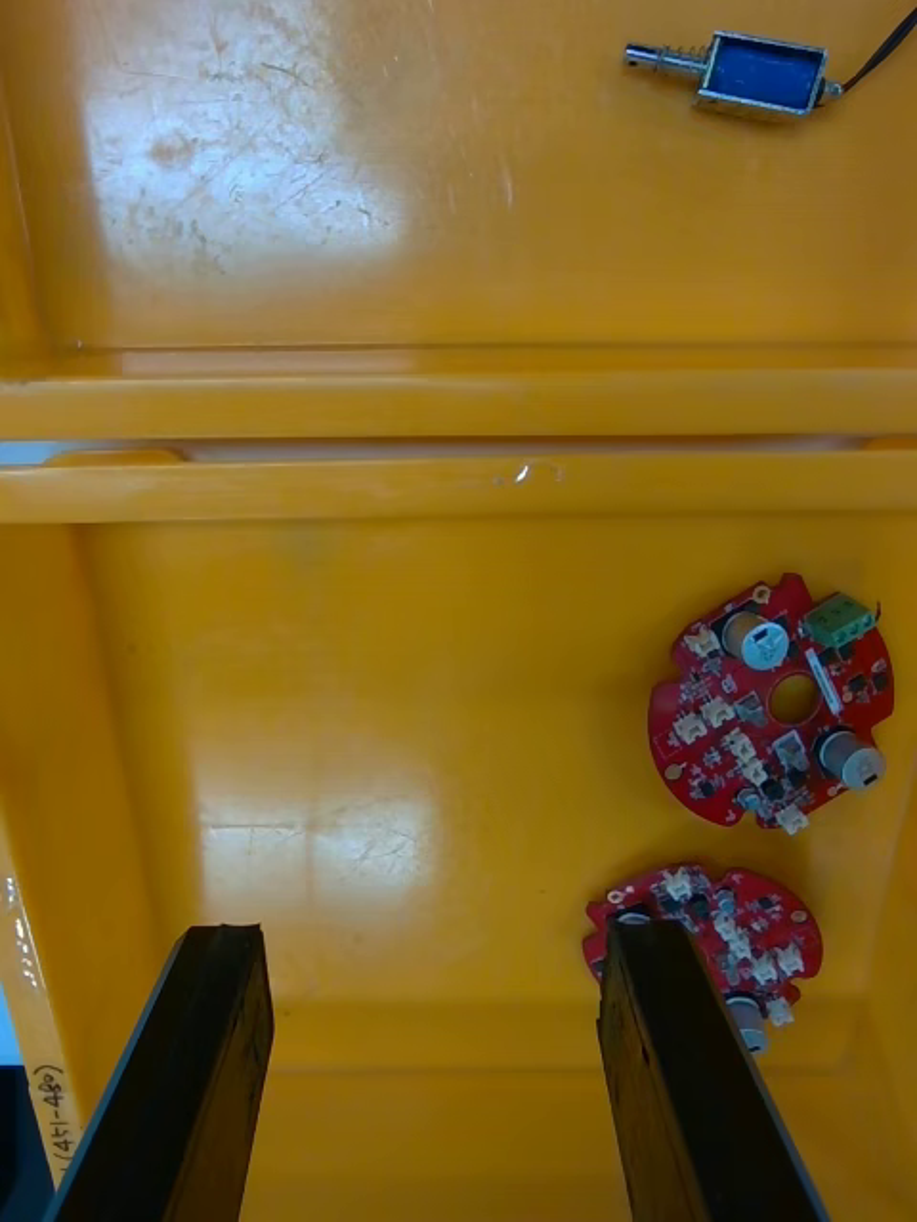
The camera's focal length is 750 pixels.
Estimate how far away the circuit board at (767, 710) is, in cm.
27.1
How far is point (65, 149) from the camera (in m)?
0.219
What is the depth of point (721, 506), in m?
0.186
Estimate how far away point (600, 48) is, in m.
0.208
